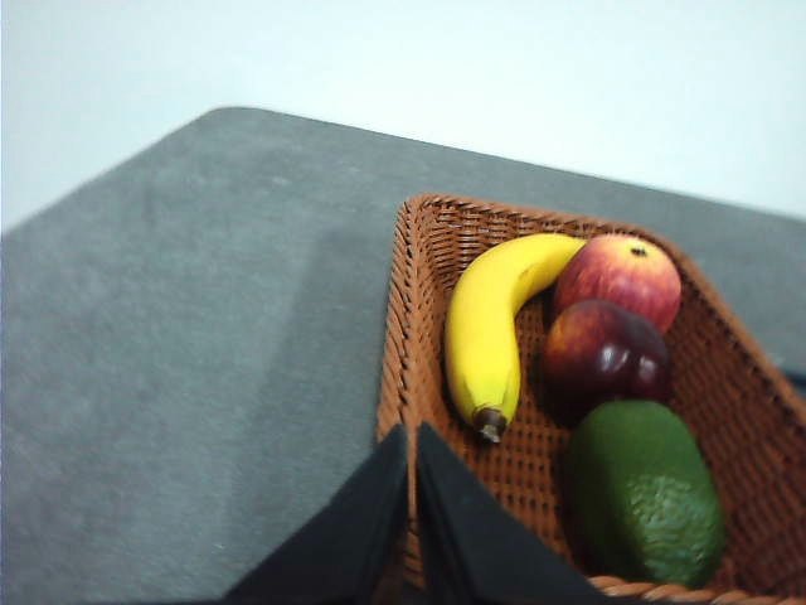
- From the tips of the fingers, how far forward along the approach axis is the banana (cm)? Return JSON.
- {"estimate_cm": 16.6}
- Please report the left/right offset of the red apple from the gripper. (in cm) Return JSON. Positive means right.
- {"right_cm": 11.3}
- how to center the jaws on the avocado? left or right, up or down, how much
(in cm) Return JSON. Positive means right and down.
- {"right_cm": 8.3, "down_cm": 6.5}
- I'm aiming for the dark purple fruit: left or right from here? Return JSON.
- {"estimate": "right"}
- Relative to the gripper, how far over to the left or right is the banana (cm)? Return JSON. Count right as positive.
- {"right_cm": 3.9}
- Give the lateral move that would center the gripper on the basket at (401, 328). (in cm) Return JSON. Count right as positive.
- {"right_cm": -0.6}
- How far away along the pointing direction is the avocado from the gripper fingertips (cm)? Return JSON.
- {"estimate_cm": 6.5}
